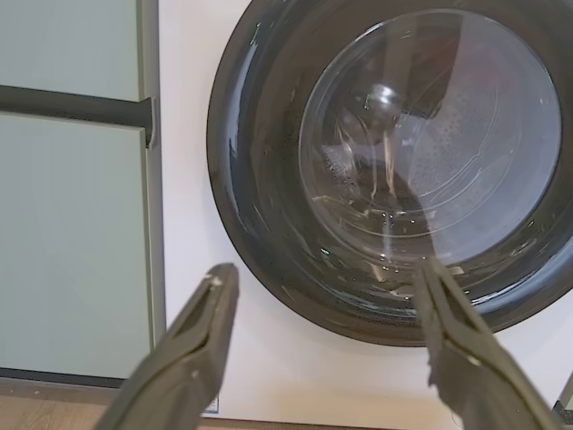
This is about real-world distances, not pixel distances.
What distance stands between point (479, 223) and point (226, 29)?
0.361m

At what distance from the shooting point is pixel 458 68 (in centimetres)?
46.4

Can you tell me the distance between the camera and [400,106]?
48.8cm

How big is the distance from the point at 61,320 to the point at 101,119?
297 mm

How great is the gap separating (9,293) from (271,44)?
18.69 inches

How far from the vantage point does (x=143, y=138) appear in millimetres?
508

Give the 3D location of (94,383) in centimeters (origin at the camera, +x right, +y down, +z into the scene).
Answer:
(-28.6, 25.3, 70.1)

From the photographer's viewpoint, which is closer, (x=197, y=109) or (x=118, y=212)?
(x=197, y=109)

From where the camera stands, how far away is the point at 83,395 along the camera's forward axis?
758 millimetres

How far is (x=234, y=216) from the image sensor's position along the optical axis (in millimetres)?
505

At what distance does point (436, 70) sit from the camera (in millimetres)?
467

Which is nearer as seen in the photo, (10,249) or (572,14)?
(572,14)

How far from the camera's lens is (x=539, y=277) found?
512mm

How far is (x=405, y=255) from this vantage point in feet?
1.802

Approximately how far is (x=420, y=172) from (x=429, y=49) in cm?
13.9

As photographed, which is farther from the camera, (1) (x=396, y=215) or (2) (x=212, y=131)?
(1) (x=396, y=215)

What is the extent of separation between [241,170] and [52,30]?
22.8 centimetres

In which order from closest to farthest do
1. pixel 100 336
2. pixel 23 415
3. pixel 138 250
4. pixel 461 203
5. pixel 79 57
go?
pixel 79 57, pixel 461 203, pixel 138 250, pixel 100 336, pixel 23 415

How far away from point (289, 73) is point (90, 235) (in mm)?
314

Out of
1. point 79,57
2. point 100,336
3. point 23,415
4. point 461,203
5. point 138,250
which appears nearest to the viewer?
point 79,57

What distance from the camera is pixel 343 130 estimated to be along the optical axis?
0.499 metres

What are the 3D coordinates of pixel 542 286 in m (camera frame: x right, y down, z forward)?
(0.314, 0.088, 0.514)

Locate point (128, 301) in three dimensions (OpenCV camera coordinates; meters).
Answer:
(-0.206, 0.114, 0.612)
